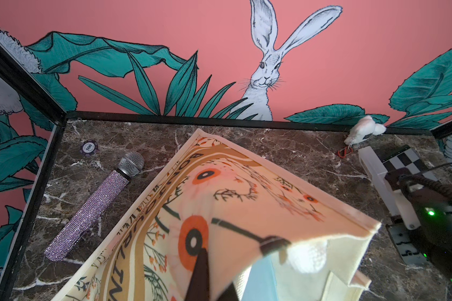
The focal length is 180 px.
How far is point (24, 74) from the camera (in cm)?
38.4
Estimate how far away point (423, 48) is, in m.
0.367
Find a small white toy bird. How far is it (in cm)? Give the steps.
Pixel: (365, 128)
Opposite edges: (359, 120), (366, 139)
Size in pixels = √((366 - 359)² + (139 - 120)²) = 20 px
True size ≈ 5.3 cm
Distance = focal length · true size / size in pixels = 180 · 5.3 / 20 = 47.7 cm
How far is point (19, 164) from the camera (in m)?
0.409
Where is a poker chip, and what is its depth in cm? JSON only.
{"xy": [89, 147], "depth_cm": 44.9}
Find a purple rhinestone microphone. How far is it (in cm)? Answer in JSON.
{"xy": [130, 166], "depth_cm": 39.9}
